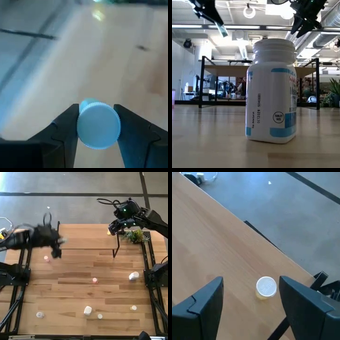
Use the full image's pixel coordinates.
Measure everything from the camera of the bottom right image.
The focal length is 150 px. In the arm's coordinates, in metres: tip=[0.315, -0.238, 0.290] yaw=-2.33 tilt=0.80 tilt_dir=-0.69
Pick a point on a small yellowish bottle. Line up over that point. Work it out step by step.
Small yellowish bottle: at (267, 287)
Spot straight below the gripper: (251, 307)
Error right in the image ≈ 0.019 m
Error up in the image ≈ 0.016 m
Image right, in the arm's axes = (cos(yaw), sin(yaw)) = (cos(-2.33), sin(-2.33)) = (-0.688, -0.725)
Image up, in the arm's axes = (-sin(yaw), cos(yaw)) = (0.725, -0.688)
Move = error right · image right + error up · image up = 0.019 · (-0.688, -0.725) + 0.016 · (0.725, -0.688) = (-0.001, -0.025) m
New position = tip + move = (0.315, -0.238) + (-0.001, -0.025) = (0.314, -0.263) m
Distance to move = √((-0.001)² + (-0.025)²) = 0.025 m
Already lined up (within 0.02 m)? 0.025 ≥ 0.02, so no
